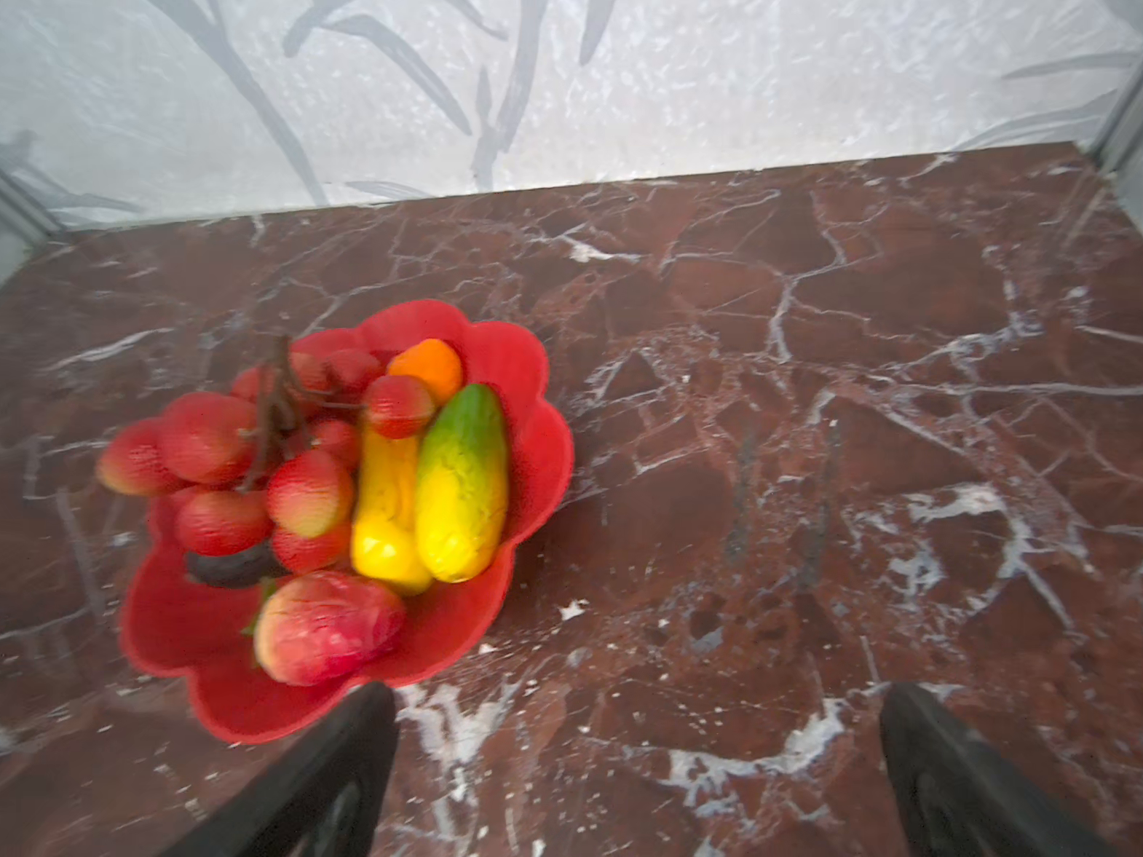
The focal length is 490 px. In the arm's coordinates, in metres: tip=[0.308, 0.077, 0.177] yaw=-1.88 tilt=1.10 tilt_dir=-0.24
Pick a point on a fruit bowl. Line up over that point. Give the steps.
Fruit bowl: at (183, 622)
Spot straight below the gripper: (680, 763)
Gap right in the picture ≈ -0.261 m
Gap up in the picture ≈ 0.062 m
Picture right, in the arm's axes = (cos(yaw), sin(yaw)) = (cos(-1.88), sin(-1.88)) = (-0.304, -0.953)
Picture up, in the arm's axes = (-sin(yaw), cos(yaw)) = (0.953, -0.304)
Move = gap right × picture right + gap up × picture up = -0.261 × (-0.304, -0.953) + 0.062 × (0.953, -0.304) = (0.138, 0.230) m
Goal = tip + move = (0.308, 0.077) + (0.138, 0.230) = (0.446, 0.307) m
Length of the move = √(0.138² + 0.230²) = 0.268 m
Already lined up (within 0.02 m)? 0.268 ≥ 0.02, so no
